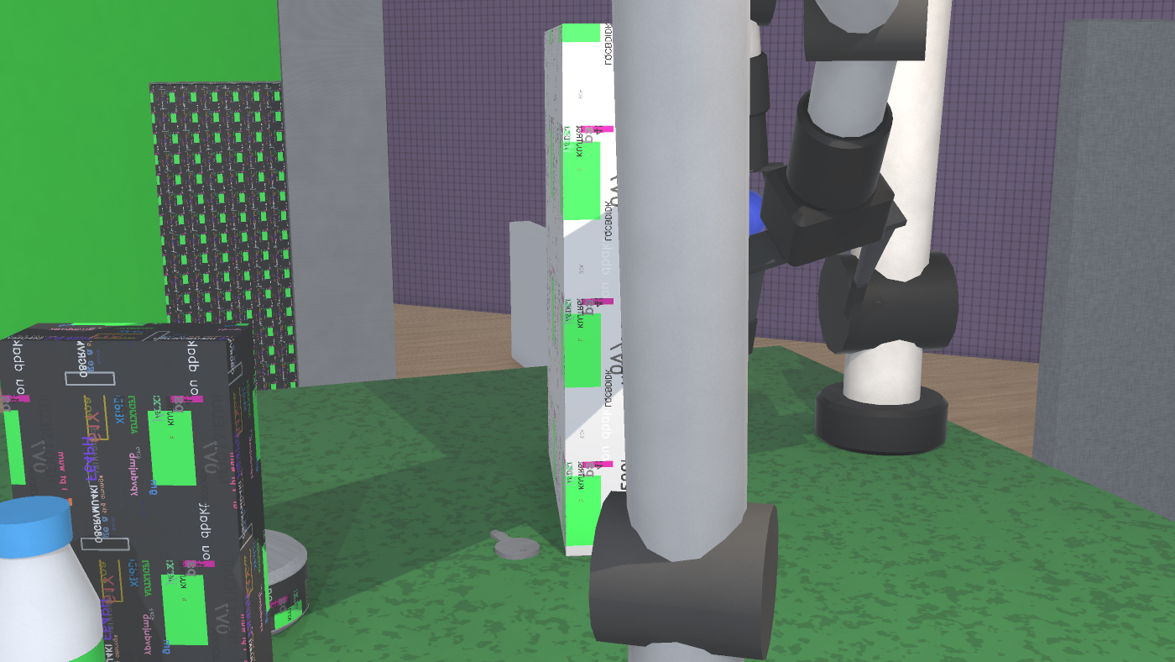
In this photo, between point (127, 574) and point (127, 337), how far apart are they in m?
0.10

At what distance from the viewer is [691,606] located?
406 millimetres

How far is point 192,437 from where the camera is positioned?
1.739 feet

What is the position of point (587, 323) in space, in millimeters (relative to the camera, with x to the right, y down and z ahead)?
(0, -4, 725)

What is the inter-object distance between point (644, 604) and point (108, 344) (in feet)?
0.85

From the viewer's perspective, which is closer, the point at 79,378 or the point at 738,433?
the point at 738,433

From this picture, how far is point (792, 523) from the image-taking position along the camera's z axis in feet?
2.65

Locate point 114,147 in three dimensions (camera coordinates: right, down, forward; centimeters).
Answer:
(-150.0, -58.1, 395.4)

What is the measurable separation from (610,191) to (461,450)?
324 millimetres

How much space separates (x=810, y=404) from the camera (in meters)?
1.09

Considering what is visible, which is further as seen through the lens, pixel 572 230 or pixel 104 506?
pixel 572 230

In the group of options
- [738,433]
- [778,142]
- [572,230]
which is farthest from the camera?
[778,142]

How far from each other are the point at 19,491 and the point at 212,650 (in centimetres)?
10.8

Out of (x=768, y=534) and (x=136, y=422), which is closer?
(x=768, y=534)

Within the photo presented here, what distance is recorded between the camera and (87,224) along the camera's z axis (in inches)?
152.86

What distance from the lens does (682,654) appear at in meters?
0.42

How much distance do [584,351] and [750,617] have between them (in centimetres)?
34.1

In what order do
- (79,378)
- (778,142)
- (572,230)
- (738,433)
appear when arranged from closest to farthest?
(738,433) → (79,378) → (572,230) → (778,142)

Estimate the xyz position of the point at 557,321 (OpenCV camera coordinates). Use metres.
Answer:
(-0.019, -0.006, 0.793)

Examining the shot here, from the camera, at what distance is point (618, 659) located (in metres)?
0.63

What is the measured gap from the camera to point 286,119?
2795 millimetres

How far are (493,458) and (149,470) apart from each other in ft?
1.40

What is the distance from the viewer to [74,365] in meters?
0.53
